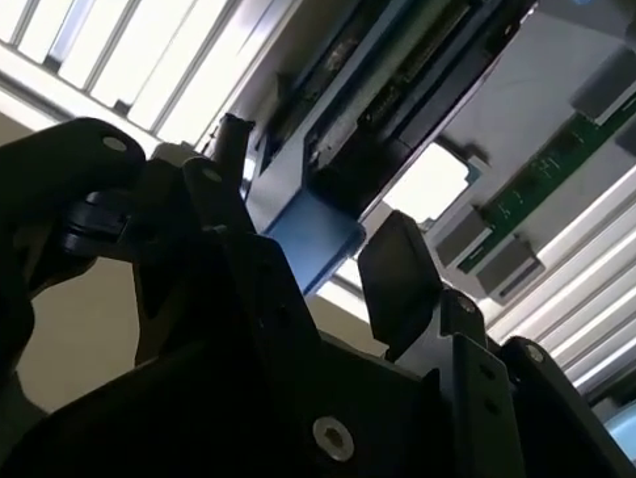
From where the camera stands, is the spot at pixel (95, 230) or the spot at pixel (306, 180) closer?

The closer one is the spot at pixel (95, 230).

What is the depth value of the spot at pixel (278, 279)?

It's roughly 3.6 in from the lens.

From where this photo was taken, how far away is the spot at pixel (442, 109)?

The spot at pixel (442, 109) sits about 4.8 in away.

Would you say the spot at pixel (178, 162) is behind the spot at pixel (38, 107), depth-wise, from the camera's view? Return a boolean.

false

Is the separation between the spot at pixel (173, 313) and the camera under 3 in? Return a boolean.

false

How far is it from the spot at pixel (38, 107) over to the spot at pixel (173, 313)?

9.6 in

